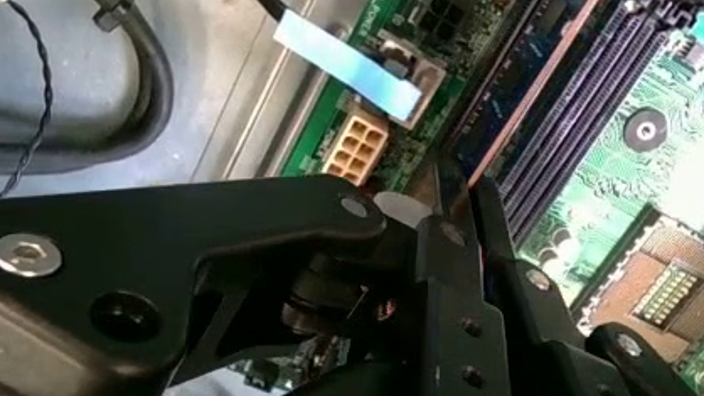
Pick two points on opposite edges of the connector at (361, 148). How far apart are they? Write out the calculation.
Physical span ≈ 1.2 cm
Edges: (336, 136), (378, 157)
Apparent span = √((378 - 336)² + (157 - 136)²) = 47 px
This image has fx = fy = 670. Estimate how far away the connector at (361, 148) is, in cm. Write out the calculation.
Depth = focal length × physical span / apparent span = 670 × 1.2 / 47 = 17.1 cm
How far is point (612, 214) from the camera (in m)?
0.19
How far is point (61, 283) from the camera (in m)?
0.07
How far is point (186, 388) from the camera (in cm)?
22.0
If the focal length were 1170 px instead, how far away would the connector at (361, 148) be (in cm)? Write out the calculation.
Depth = focal length × physical span / apparent span = 1170 × 1.2 / 47 = 29.9 cm
